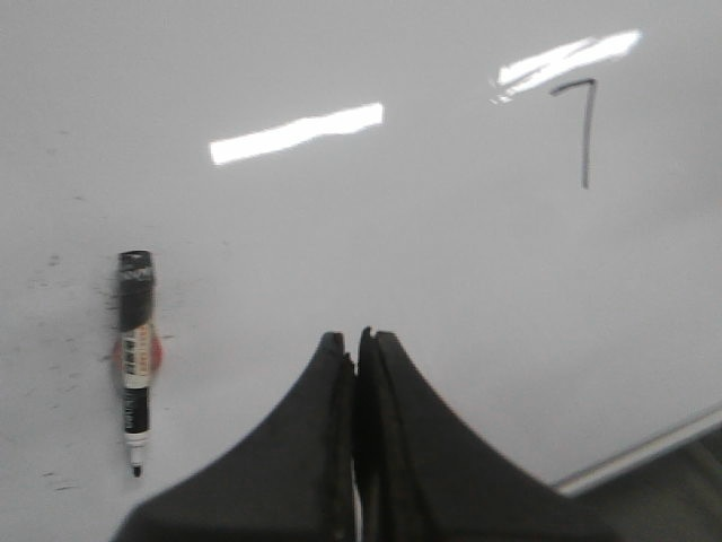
The real-world length of the marker comes to approximately 144 mm.
